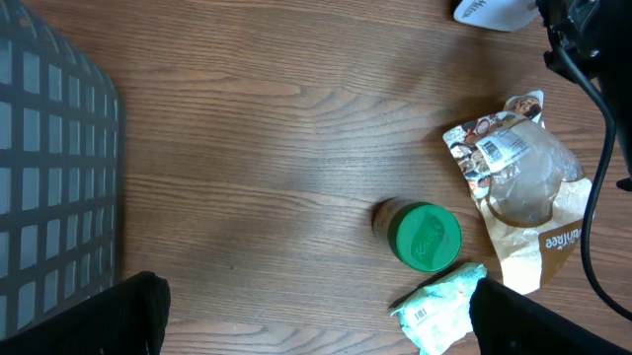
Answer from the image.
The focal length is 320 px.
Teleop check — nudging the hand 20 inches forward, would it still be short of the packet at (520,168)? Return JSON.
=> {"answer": false}
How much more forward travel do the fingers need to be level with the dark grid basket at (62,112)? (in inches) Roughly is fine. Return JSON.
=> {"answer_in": 6}
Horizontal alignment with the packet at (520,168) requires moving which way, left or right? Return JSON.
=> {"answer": "right"}
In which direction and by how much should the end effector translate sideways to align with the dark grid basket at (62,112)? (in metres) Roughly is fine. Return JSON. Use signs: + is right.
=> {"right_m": -0.18}
